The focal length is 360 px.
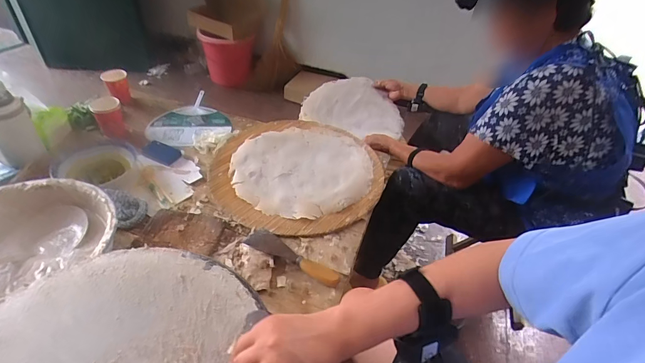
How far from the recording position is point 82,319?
1.442ft

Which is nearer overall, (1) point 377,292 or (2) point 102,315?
(1) point 377,292

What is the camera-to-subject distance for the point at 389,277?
1326 mm

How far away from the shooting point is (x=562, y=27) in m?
0.79

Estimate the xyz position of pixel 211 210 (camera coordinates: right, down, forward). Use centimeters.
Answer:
(-25.6, 6.7, 82.6)

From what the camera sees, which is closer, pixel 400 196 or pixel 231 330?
pixel 231 330

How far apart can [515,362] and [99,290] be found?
1167 millimetres

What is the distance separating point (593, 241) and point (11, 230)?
87.2 centimetres

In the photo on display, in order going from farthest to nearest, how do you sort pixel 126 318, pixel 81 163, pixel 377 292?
pixel 81 163 > pixel 126 318 > pixel 377 292

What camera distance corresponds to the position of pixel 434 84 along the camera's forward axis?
1.34m

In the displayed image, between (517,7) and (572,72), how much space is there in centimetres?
26.1

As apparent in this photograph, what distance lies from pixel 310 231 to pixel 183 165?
409 millimetres

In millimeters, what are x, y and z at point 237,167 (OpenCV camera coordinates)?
(-221, -36, 931)

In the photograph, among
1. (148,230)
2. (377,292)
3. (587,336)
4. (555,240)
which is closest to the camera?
(587,336)

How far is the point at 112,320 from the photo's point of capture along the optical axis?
0.44 metres

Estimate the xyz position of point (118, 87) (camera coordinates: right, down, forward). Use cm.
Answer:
(-64.4, -29.7, 113.1)

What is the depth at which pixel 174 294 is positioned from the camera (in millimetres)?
476

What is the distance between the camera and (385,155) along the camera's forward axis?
41.55 inches

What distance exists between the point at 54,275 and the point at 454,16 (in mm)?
1030

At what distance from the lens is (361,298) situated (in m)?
0.39

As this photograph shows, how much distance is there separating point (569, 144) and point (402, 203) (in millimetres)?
401

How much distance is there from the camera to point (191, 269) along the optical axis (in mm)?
513

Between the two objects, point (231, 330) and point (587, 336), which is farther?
point (231, 330)
